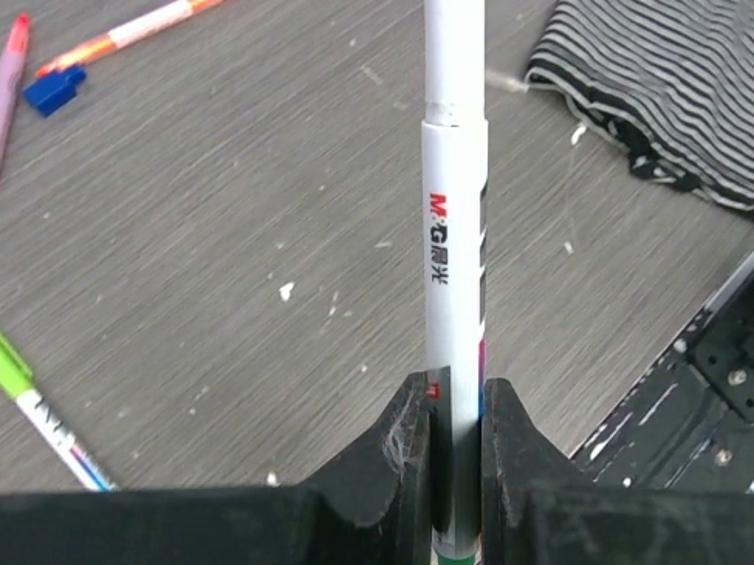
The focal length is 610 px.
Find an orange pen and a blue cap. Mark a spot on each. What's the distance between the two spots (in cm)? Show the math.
Orange pen: at (189, 5), depth ≈ 36.0 cm
Blue cap: at (56, 89), depth ≈ 32.5 cm
Gap across the image ≈ 8.5 cm
Depth gap = 36.0 − 32.5 = 3.5 cm
Total distance = √(gap across the image² + depth gap²) = √(8.5² + 3.5²) = 9.2 cm
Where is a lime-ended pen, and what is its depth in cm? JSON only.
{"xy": [31, 406], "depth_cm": 29.6}
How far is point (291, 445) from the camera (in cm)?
33.5
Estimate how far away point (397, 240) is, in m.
0.374
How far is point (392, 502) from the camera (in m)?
0.075
